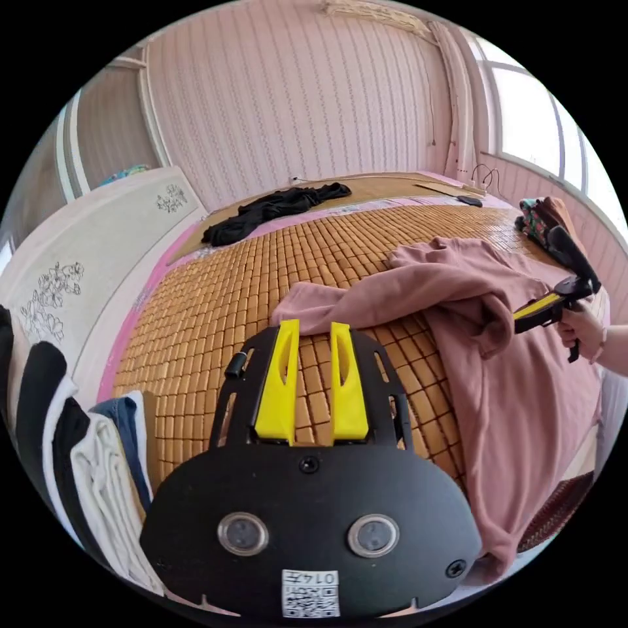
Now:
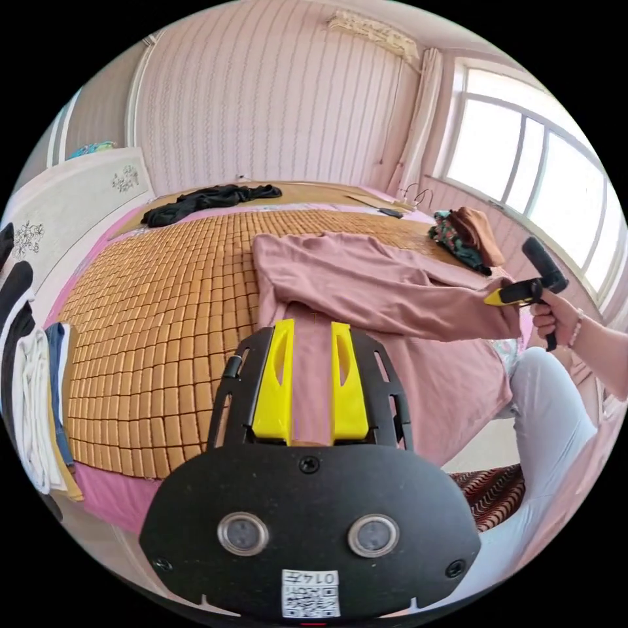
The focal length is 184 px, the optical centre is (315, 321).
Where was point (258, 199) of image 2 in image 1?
[329, 200]
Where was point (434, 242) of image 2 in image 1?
[524, 235]
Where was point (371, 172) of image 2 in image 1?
[426, 155]
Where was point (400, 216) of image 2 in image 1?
[479, 204]
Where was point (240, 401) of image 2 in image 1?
on the gripper
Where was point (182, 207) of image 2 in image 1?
[249, 219]
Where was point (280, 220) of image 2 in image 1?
[372, 224]
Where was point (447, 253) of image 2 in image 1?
[539, 248]
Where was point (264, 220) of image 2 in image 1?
[354, 225]
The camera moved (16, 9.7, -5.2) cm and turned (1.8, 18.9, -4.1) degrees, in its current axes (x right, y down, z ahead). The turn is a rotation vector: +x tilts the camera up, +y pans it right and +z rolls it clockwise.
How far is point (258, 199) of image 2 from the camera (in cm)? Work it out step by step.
Same point in image 1: (329, 200)
Lens distortion: too large to triangulate
Depth ≈ 88.4 cm
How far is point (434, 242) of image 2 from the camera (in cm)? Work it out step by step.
Same point in image 1: (524, 235)
Lens distortion: too large to triangulate
Depth ≈ 77.5 cm
